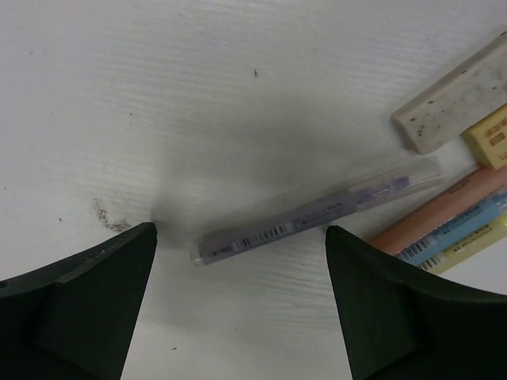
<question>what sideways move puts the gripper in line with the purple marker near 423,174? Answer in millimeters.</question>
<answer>right 83 mm</answer>
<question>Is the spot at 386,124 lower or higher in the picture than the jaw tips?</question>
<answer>higher</answer>
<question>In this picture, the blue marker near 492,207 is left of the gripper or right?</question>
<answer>right</answer>
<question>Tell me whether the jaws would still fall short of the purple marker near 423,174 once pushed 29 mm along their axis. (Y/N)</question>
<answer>N</answer>
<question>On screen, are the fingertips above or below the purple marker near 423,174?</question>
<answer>below</answer>
